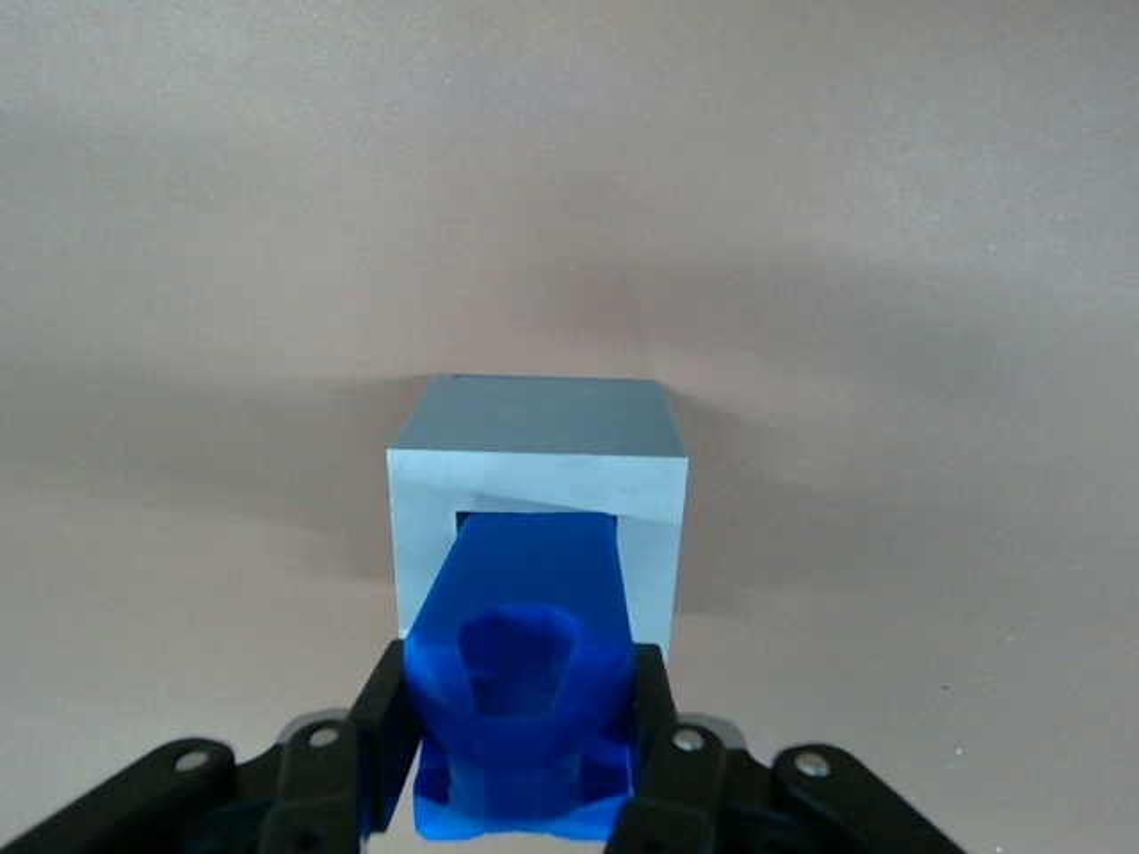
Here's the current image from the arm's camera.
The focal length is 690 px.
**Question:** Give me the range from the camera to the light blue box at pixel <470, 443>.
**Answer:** 207 mm

